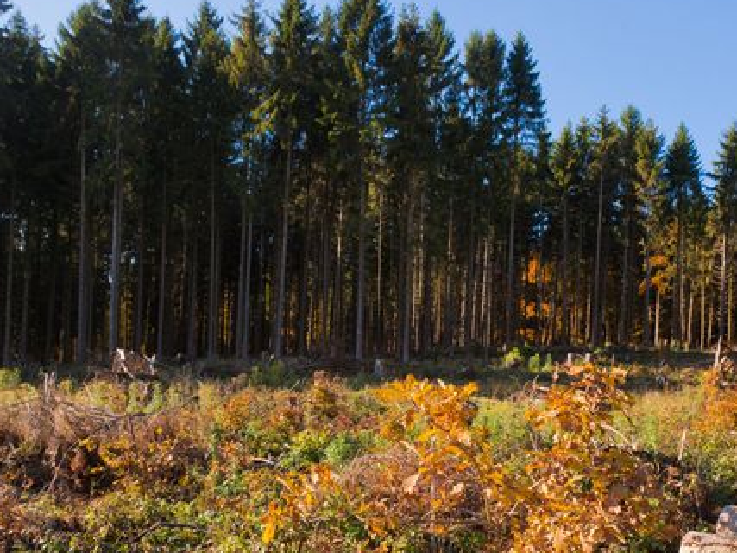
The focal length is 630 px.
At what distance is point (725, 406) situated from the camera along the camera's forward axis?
751 centimetres

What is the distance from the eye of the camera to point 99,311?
36276mm

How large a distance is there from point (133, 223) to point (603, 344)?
23.2 meters

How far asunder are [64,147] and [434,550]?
25292 millimetres

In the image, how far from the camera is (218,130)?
25949 millimetres

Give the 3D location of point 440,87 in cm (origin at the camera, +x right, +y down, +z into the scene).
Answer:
(295, -753, 2475)

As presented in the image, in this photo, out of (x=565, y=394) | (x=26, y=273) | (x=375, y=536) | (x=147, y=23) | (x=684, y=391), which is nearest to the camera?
(x=565, y=394)

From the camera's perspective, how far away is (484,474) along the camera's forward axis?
11.9ft

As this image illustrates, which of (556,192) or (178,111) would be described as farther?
(556,192)

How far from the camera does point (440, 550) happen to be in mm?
4531

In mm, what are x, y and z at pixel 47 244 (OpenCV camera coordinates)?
(-15000, -1516, 31973)

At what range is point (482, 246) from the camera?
3371 centimetres

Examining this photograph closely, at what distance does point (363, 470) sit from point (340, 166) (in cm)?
1990

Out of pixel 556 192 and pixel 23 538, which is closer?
pixel 23 538

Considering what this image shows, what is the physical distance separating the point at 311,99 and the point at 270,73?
71.1 inches

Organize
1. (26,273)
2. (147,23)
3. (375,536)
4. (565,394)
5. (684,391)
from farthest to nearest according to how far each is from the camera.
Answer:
(26,273), (147,23), (684,391), (375,536), (565,394)

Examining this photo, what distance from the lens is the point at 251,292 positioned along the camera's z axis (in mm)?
36692

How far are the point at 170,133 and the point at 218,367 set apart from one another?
11668mm

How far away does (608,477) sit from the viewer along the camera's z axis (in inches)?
147

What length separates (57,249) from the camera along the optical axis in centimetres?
3125

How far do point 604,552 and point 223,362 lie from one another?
18.1 m

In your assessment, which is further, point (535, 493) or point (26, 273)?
point (26, 273)

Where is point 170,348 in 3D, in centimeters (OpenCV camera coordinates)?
(-991, 365, 3348)
